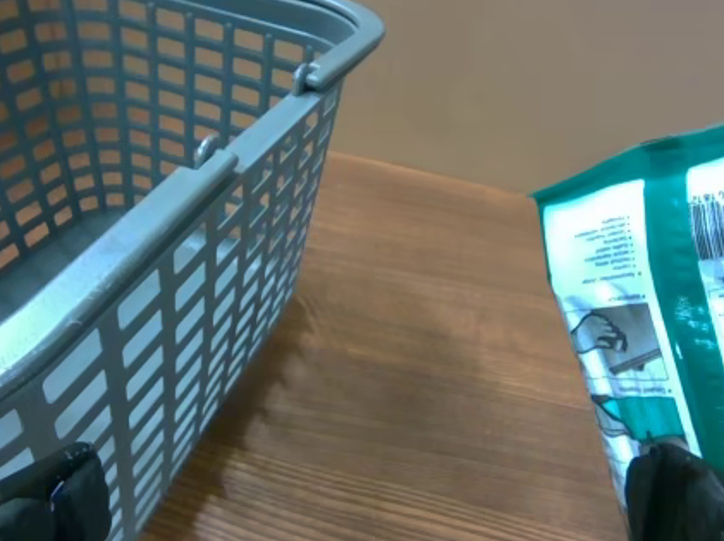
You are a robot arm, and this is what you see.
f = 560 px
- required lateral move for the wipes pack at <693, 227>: Right.
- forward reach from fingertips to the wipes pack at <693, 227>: 0.158 meters.
